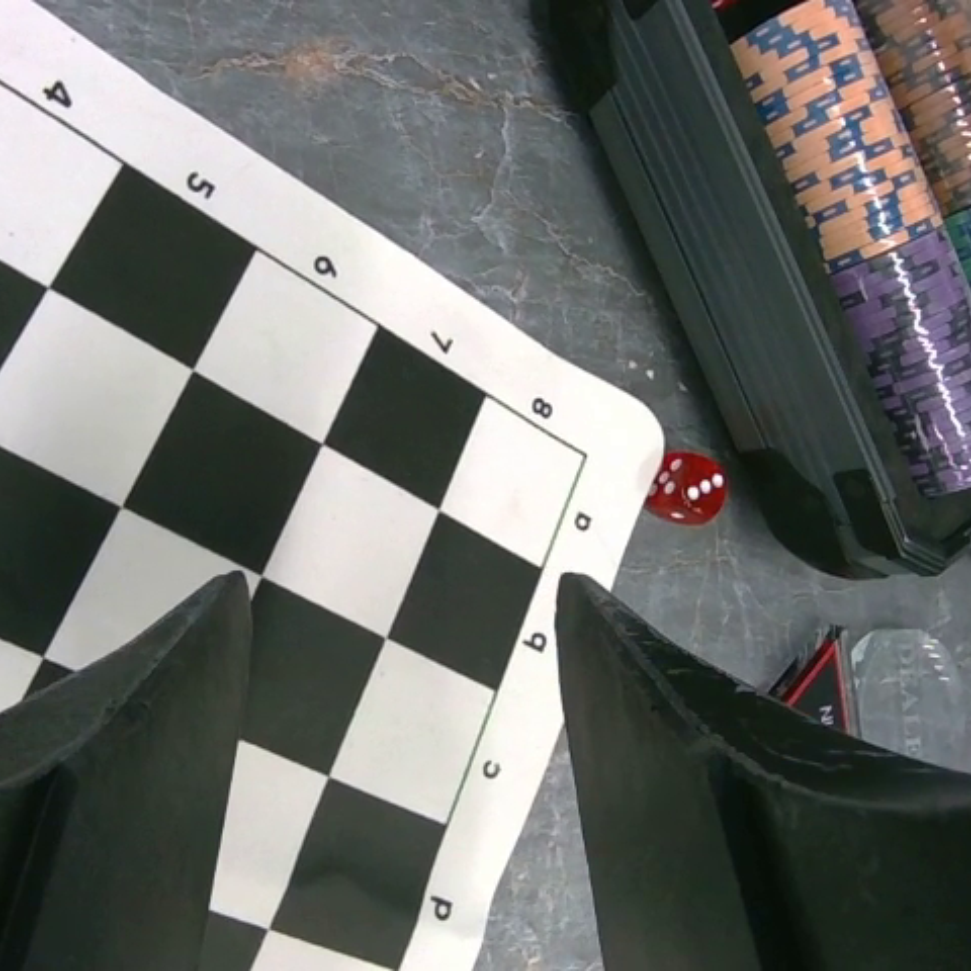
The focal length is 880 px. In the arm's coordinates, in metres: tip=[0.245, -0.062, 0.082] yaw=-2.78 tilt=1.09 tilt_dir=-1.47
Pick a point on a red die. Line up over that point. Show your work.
Red die: at (688, 486)
Going straight down, the gripper lands at: (274, 603)
Gap right in the image ≈ 0.121 m
Gap up in the image ≈ 0.034 m
Image right, in the arm's axes = (cos(yaw), sin(yaw)) = (cos(-2.78), sin(-2.78)) = (-0.935, -0.354)
Image up, in the arm's axes = (-sin(yaw), cos(yaw)) = (0.354, -0.935)
Move = gap right * image right + gap up * image up = 0.121 * (-0.935, -0.354) + 0.034 * (0.354, -0.935) = (-0.101, -0.075) m
Target = tip + move = (0.245, -0.062) + (-0.101, -0.075) = (0.144, -0.137) m
Length of the move = sqrt((-0.101)^2 + (-0.075)^2) = 0.126 m
Already lined up (within 0.02 m)? 0.126 >= 0.02, so no
